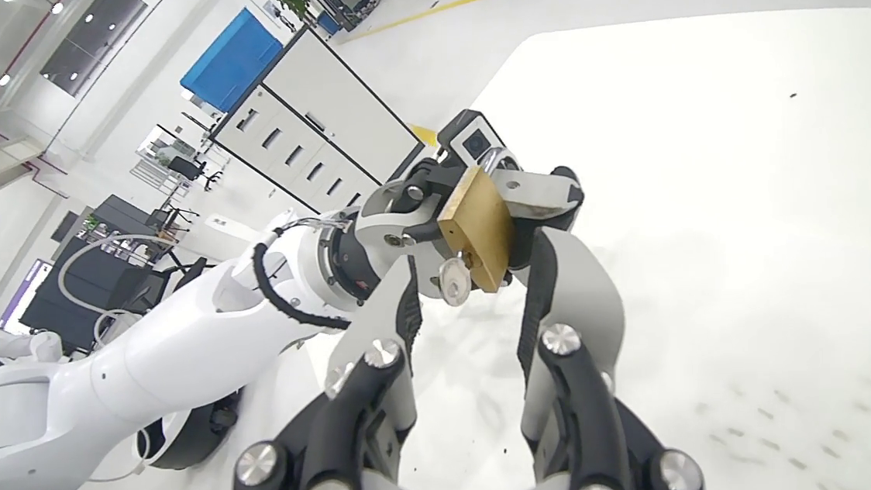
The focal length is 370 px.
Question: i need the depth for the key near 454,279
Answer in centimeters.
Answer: 14.7 centimeters

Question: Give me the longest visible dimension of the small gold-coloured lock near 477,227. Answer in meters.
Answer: 0.044 meters

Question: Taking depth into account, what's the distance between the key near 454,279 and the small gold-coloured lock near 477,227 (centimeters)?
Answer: 2.4 centimeters

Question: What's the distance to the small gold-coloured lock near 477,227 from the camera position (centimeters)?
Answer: 15.3 centimeters

